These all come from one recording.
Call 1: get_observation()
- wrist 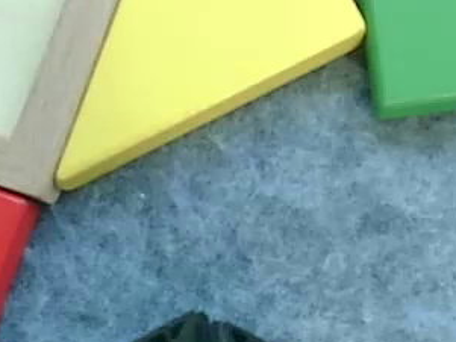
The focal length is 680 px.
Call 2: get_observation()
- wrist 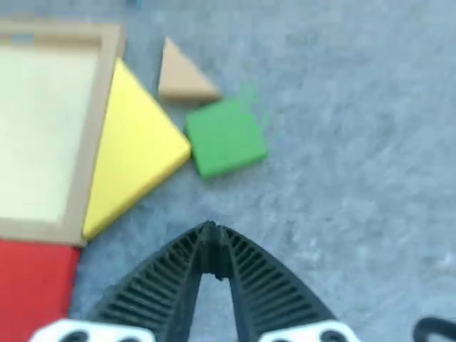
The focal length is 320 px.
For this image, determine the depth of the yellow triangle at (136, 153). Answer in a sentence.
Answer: The distance from the camera to the yellow triangle at (136, 153) is 16cm.
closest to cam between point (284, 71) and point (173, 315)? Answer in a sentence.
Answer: Depth-wise, of point (284, 71) and point (173, 315), the nearer is point (173, 315).
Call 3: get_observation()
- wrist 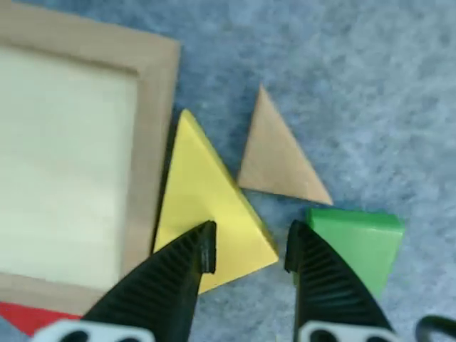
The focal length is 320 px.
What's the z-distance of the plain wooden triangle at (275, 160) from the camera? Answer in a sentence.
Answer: The z-distance from the camera to the plain wooden triangle at (275, 160) is 10cm.
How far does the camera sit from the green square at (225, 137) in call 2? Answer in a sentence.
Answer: The distance from the camera to the green square at (225, 137) in call 2 is 16cm.
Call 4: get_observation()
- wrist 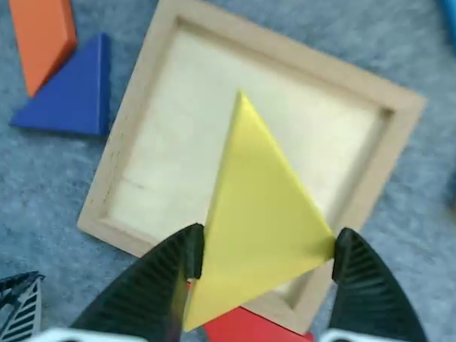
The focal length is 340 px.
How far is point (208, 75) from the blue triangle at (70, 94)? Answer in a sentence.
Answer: The real-world distance between point (208, 75) and the blue triangle at (70, 94) is approximately 6cm.
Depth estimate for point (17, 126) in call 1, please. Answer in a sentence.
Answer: Seen from the camera, point (17, 126) in call 1 lies at a depth of 13cm.
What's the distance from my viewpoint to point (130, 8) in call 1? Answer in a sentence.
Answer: The distance between the lens and point (130, 8) in call 1 is 14cm.
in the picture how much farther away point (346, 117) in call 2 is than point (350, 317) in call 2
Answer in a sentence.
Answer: Relative to the camera, point (346, 117) in call 2 is deeper than point (350, 317) in call 2 by 2cm.
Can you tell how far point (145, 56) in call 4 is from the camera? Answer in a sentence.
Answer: Point (145, 56) in call 4 has a depth from the camera of 15cm.
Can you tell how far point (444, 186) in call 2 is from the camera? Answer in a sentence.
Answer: The depth at point (444, 186) in call 2 is 16cm.
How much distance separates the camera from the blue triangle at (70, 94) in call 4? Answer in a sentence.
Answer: From where the picture was taken, the blue triangle at (70, 94) in call 4 is about 16cm away.
